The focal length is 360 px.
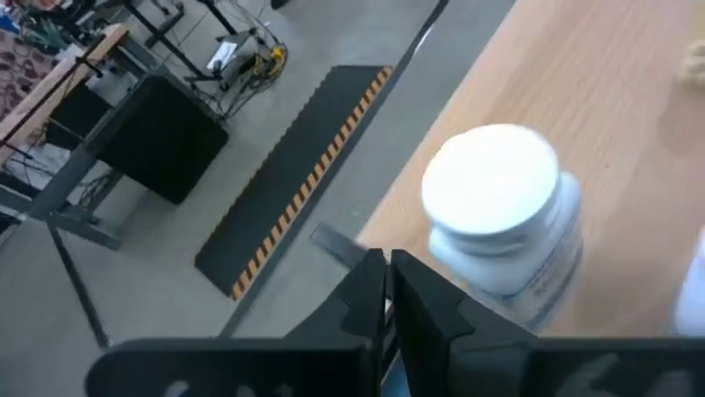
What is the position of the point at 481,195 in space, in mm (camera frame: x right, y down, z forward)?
(36, -2, 102)

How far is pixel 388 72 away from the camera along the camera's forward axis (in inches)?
74.93

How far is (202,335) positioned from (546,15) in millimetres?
1746

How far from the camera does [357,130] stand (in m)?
1.780

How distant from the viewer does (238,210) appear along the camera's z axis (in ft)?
6.339

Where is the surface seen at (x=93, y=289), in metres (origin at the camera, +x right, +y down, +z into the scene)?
(-1.702, 0.568, 2.288)

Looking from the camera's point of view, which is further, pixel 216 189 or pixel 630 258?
pixel 216 189

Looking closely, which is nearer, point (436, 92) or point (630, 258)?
point (630, 258)

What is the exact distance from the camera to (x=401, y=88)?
1779 millimetres

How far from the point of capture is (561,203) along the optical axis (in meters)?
0.099

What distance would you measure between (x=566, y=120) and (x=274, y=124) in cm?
214.2

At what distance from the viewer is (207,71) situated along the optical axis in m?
2.838

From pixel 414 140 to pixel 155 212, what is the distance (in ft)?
5.982

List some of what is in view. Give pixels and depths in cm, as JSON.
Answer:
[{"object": "white bottle", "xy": [518, 280], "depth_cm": 11.1}, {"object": "white-capped bottle", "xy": [501, 210], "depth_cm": 9.7}]

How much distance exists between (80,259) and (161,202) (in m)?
0.818

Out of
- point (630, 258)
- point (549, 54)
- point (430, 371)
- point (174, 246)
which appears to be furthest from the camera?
point (174, 246)

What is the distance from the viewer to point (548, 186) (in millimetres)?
94

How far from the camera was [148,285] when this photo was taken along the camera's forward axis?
201.1cm
